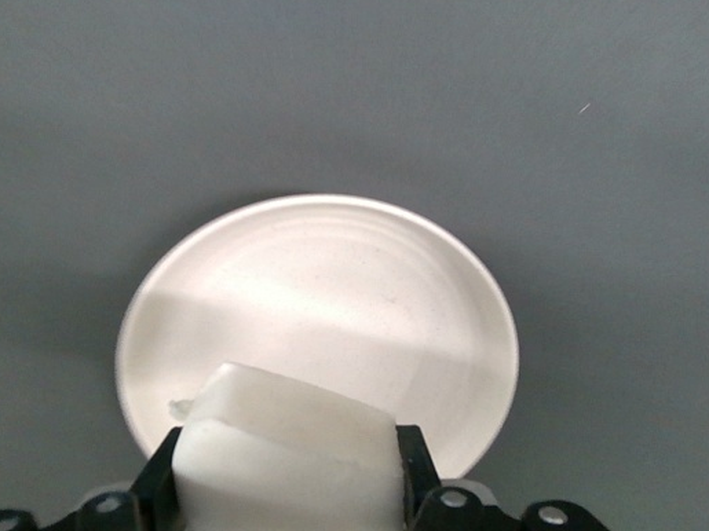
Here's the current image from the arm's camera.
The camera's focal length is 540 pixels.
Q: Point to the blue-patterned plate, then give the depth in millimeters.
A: I don't see any blue-patterned plate in this image.
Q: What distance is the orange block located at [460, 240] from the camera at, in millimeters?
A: I can't see the orange block here.
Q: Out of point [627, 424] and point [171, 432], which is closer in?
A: Point [171, 432].
